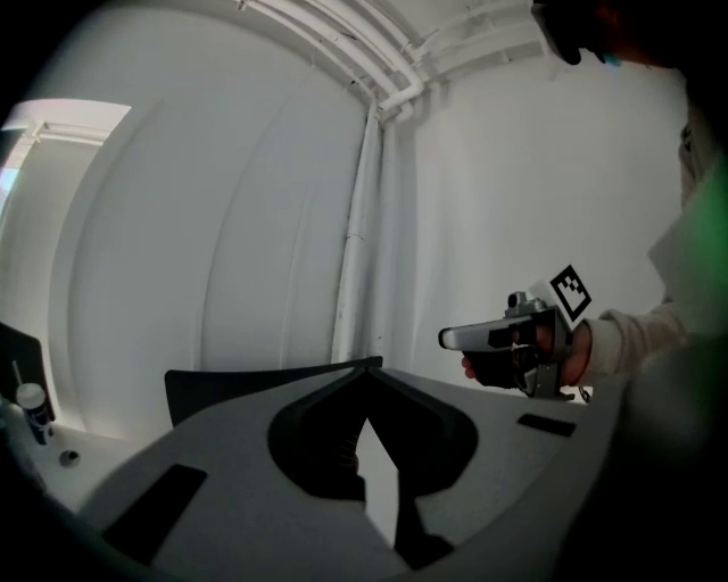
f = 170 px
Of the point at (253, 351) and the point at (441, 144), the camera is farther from the point at (441, 144).
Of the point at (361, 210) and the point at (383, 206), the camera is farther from the point at (383, 206).
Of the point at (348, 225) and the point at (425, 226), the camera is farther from the point at (425, 226).
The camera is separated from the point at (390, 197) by 0.990 meters.
